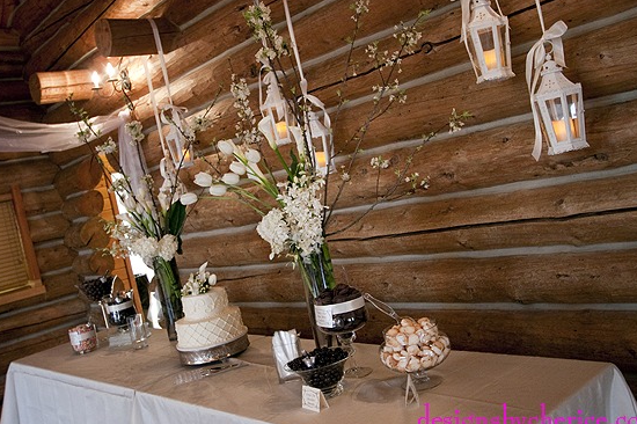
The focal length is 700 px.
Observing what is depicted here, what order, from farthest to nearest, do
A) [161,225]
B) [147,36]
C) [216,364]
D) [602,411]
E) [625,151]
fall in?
[147,36] > [161,225] > [216,364] > [625,151] > [602,411]

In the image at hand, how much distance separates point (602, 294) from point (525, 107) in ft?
2.72

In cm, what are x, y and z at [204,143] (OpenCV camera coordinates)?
(-83, -50, 511)

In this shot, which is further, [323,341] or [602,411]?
[323,341]

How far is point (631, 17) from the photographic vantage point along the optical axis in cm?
257

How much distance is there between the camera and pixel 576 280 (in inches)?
114

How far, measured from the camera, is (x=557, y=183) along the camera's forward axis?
293 centimetres

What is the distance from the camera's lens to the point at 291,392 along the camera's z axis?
8.55 feet

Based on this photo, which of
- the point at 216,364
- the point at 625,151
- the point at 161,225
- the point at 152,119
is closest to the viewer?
the point at 625,151

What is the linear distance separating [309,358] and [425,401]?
1.64 ft

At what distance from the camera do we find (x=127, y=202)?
3973 mm

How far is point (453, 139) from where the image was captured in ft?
10.8

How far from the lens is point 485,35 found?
271 cm

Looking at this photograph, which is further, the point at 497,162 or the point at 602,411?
the point at 497,162

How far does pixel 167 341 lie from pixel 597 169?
250 centimetres

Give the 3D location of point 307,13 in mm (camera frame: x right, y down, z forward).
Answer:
(-62, -1118, 3946)

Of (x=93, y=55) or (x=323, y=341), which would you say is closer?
(x=323, y=341)

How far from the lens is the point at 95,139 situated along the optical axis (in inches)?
248

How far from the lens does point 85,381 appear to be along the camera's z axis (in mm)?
3481

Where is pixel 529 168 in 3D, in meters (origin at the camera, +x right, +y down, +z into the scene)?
(0.89, -0.18, 2.95)

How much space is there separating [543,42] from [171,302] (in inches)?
94.5

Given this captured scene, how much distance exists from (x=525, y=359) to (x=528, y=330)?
75cm

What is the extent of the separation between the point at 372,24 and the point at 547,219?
4.28ft
